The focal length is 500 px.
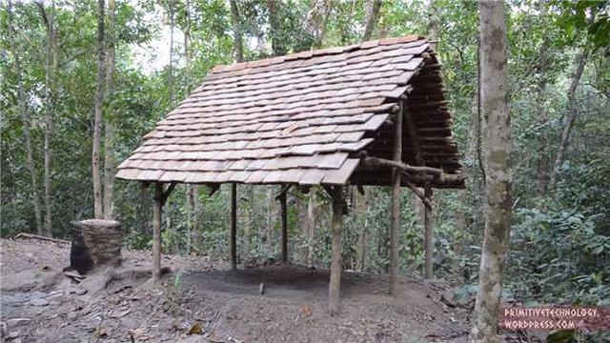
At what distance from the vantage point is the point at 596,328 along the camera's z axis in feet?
15.9

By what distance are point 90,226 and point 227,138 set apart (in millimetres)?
2988

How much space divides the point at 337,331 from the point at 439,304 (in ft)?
5.78

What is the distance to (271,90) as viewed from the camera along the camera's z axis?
729 cm

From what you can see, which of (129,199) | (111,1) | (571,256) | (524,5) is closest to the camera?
(571,256)

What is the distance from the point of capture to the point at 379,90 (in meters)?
5.79

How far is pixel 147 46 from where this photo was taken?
13555 mm

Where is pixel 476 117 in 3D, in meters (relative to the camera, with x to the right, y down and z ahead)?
(3.55, -1.12, 10.44)

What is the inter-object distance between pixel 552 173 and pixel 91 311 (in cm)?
823

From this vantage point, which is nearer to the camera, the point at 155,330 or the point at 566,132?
the point at 155,330

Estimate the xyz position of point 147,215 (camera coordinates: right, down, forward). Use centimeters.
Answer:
(-458, 129, 1462)

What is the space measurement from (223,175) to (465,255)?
5.67m

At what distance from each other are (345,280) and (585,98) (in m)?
6.78

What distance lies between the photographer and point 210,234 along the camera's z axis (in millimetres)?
11914

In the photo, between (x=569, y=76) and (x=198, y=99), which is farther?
(x=569, y=76)

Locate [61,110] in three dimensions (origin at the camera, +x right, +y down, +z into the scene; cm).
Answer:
(-662, -167, 1367)

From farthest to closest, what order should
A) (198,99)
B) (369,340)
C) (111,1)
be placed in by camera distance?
(111,1)
(198,99)
(369,340)

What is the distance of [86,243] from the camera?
7969mm

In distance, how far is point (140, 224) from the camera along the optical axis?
47.4 ft

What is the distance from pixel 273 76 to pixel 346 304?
3.66m

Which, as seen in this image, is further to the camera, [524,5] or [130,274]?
[524,5]

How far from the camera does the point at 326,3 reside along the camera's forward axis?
10414 mm

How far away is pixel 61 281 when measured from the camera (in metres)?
7.80
